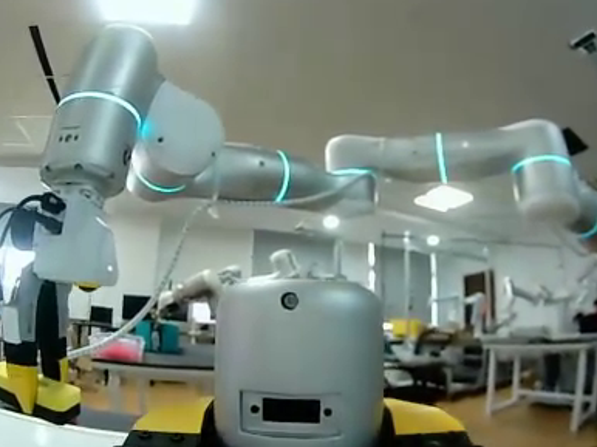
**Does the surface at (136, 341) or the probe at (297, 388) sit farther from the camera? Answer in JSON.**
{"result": "surface at (136, 341)"}

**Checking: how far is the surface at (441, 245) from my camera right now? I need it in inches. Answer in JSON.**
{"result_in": 191.6}

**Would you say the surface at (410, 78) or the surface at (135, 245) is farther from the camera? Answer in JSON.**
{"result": "surface at (135, 245)"}

